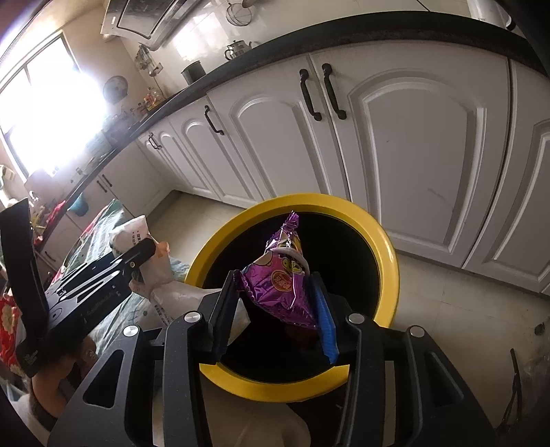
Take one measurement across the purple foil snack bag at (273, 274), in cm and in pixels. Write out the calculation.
Actual span ~ 4.0 cm
Edges: (241, 279), (308, 269)
Span in pixels = sqrt((308 - 241)**2 + (279 - 269)**2) = 68 px
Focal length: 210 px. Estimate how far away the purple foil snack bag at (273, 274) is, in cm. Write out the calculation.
Depth = focal length * actual span / span in pixels = 210 * 4.0 / 68 = 12.4 cm
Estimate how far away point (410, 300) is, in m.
0.558
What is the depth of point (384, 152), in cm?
39.9
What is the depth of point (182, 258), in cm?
121.5
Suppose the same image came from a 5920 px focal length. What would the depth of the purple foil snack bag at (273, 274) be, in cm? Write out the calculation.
Depth = focal length * actual span / span in pixels = 5920 * 4.0 / 68 = 348.2 cm
